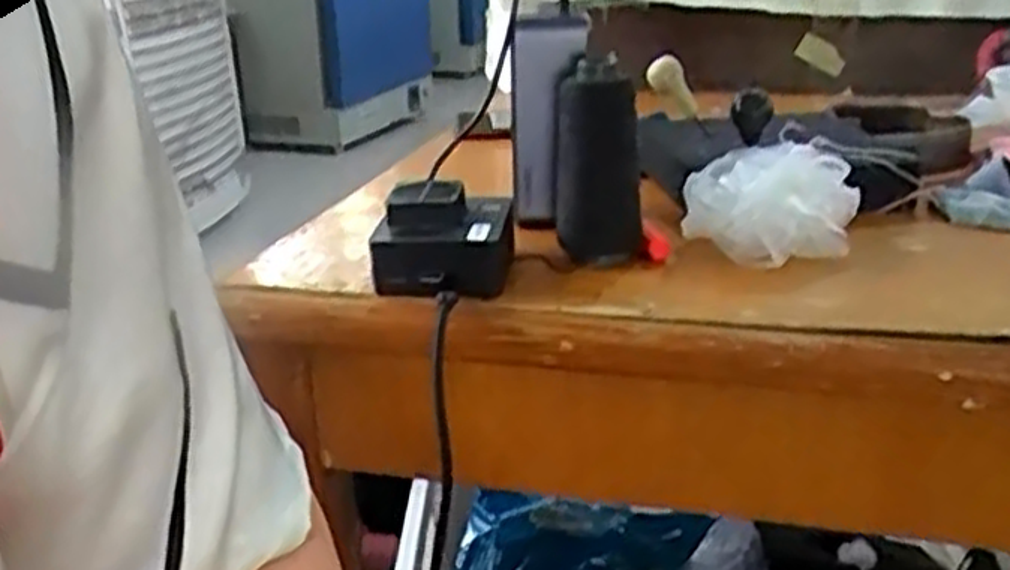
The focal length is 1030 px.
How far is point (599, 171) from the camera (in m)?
0.559
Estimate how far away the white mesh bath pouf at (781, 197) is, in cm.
60.9
